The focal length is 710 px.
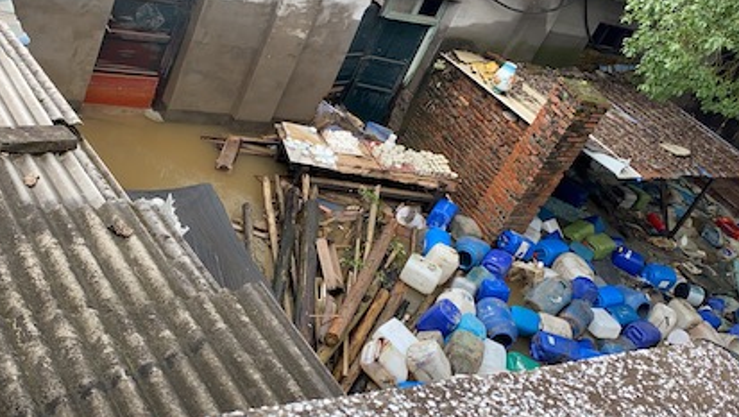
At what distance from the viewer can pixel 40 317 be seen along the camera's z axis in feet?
9.93

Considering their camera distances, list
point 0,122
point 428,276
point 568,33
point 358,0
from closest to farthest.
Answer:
point 0,122 < point 428,276 < point 358,0 < point 568,33

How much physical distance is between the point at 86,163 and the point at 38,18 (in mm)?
5984

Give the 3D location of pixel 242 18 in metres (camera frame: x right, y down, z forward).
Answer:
(-1.94, -2.90, 10.72)

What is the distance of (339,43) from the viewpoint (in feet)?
38.4

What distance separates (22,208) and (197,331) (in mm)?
1277

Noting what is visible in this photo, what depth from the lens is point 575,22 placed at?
13.8m

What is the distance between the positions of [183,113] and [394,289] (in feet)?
15.3

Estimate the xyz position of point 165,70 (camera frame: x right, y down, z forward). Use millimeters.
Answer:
(-3234, -2183, 11078)

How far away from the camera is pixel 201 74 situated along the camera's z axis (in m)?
11.1

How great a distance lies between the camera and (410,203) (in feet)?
36.9

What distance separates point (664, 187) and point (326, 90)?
6.66 metres

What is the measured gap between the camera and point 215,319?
339 centimetres

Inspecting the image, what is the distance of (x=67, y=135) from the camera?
4295 millimetres

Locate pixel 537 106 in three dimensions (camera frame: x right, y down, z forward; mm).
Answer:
(2619, -1595, 11204)

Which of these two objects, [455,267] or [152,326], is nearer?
[152,326]

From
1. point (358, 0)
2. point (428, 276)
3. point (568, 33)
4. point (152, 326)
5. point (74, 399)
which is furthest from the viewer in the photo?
point (568, 33)

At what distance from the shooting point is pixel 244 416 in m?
2.04

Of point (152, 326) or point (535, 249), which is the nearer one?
point (152, 326)

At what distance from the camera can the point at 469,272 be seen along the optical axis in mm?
10041

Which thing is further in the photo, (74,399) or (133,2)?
(133,2)

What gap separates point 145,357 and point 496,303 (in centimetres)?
681

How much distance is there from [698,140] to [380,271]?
685cm
